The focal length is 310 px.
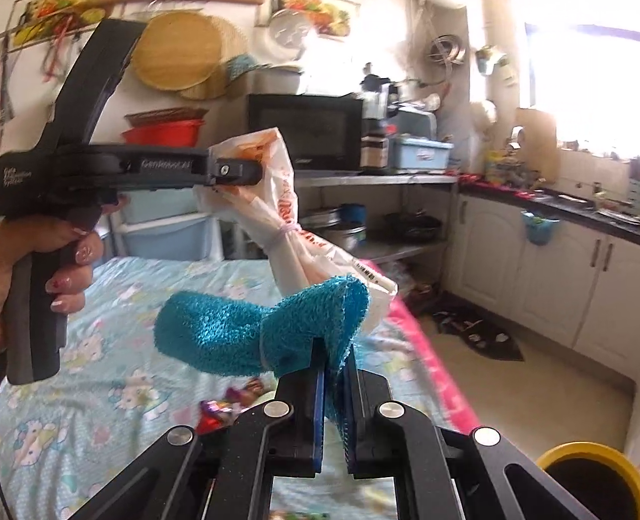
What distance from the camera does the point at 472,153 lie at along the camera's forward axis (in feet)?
5.558

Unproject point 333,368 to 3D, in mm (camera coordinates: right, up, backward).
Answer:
(4, -37, -101)

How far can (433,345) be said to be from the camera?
1388 mm

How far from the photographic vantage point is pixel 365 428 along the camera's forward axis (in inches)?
2.84

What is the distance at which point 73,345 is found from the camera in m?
0.448

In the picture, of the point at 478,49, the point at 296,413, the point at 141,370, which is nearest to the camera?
the point at 296,413

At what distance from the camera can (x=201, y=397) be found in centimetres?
38.2

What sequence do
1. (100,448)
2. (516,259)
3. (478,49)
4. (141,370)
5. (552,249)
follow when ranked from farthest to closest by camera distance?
(478,49) → (516,259) → (552,249) → (141,370) → (100,448)

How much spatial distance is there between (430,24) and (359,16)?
19.06 inches

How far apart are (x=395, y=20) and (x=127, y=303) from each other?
6.354 feet

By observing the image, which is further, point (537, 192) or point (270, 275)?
point (537, 192)

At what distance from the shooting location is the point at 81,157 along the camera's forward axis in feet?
0.322

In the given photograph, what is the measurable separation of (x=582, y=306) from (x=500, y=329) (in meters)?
0.495

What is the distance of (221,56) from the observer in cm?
101.4

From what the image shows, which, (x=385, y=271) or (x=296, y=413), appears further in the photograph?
(x=385, y=271)

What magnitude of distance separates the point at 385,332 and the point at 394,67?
164.3cm

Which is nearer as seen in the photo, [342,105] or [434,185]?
[342,105]

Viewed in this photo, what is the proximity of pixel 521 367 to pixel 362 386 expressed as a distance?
149.4 centimetres

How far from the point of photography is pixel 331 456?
11.95 inches

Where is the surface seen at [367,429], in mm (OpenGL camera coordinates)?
(12, -44, -72)

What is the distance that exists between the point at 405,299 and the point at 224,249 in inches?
34.98

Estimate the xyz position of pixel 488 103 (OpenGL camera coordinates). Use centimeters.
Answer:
(104.2, 99.9, -155.4)

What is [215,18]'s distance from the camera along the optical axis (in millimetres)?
936
